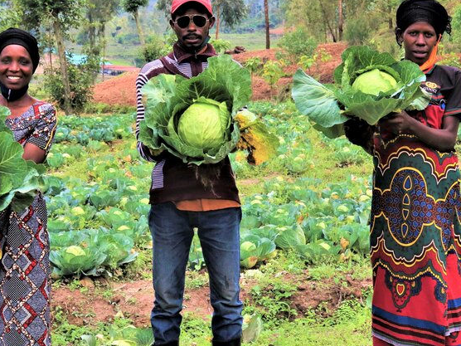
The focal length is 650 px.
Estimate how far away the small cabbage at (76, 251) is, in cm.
550.0
